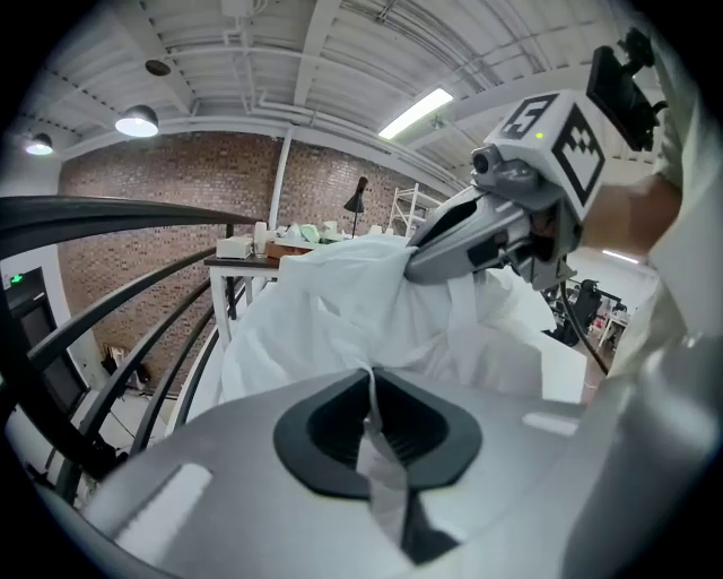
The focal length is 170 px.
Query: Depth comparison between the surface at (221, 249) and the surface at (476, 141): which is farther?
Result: the surface at (476, 141)
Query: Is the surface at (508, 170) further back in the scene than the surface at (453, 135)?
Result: no
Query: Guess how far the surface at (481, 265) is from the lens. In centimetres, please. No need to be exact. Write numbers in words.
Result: eleven centimetres
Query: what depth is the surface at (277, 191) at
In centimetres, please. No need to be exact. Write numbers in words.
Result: two hundred twenty-six centimetres
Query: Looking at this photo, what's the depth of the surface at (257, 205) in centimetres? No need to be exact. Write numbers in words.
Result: two hundred thirty-one centimetres
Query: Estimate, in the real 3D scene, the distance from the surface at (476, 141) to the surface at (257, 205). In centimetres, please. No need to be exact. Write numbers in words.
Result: three hundred eighty-one centimetres
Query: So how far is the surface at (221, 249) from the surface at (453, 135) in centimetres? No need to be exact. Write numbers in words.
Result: three hundred forty-nine centimetres
